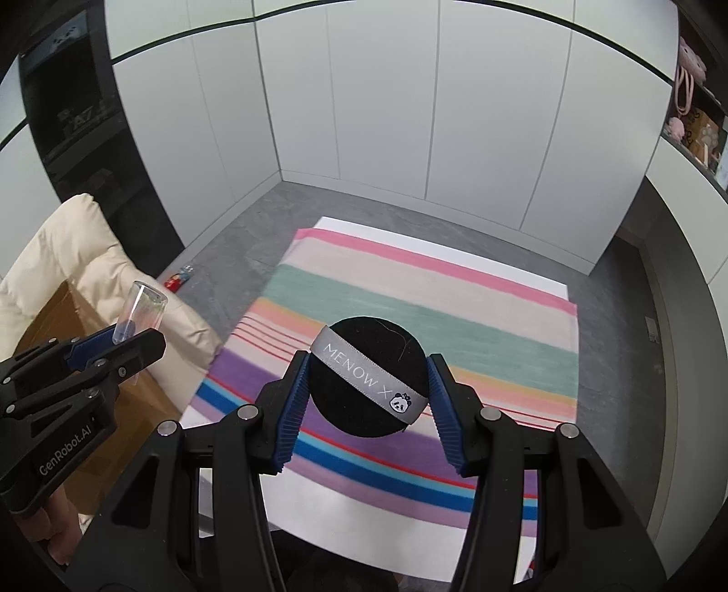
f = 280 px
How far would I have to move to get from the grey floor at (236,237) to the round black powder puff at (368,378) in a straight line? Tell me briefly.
Just about 134.6 centimeters.
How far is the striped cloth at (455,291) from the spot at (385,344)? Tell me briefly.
About 36.4 centimeters, straight-line.
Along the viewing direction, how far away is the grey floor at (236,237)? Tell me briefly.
Estimated at 126.5 centimeters.
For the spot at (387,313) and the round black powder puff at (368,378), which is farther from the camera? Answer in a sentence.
The spot at (387,313) is farther.
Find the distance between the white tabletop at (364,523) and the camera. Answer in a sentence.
I'd say 24.5 centimeters.
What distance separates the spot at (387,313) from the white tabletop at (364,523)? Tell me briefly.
Around 30.6 centimeters, point to point.
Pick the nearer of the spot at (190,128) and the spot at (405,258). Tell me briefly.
The spot at (405,258), by the look of it.
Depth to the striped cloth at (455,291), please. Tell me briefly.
Approximately 45.5 centimeters.
